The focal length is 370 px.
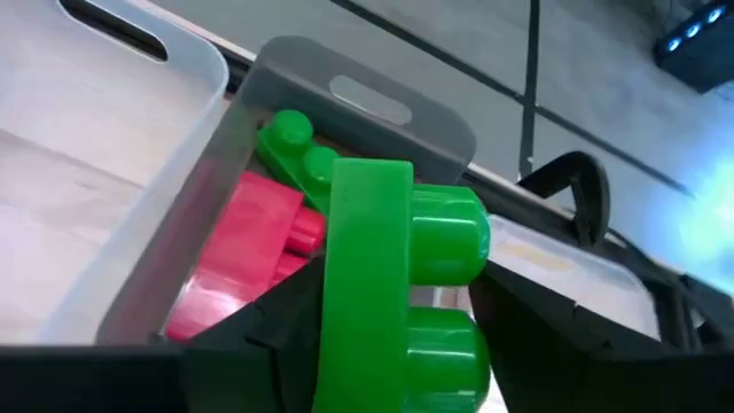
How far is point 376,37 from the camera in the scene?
1663 mm

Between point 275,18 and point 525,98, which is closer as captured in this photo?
point 275,18

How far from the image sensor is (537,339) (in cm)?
7.2

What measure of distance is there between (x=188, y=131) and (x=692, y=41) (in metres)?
3.354

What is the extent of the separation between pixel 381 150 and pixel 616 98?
2555 millimetres

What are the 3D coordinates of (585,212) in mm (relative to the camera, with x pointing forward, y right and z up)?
(331, 195, -5)

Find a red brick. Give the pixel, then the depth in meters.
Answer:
(241,248), 0.199 meters

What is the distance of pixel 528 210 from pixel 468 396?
0.268 m

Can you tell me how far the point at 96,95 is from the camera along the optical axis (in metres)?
0.240

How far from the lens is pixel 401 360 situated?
75mm

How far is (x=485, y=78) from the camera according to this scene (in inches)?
72.05

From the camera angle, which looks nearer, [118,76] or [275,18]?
[118,76]

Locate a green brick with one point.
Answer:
(390,264)

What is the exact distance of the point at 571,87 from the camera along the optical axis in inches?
82.44

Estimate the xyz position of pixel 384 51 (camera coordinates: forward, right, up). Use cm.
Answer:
(164.3, 7.8, 69.1)

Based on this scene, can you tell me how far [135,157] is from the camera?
0.234 m

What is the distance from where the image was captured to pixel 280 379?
61 mm

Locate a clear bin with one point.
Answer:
[172,230]

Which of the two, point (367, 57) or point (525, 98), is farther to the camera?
point (525, 98)

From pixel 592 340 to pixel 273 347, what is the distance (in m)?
0.052
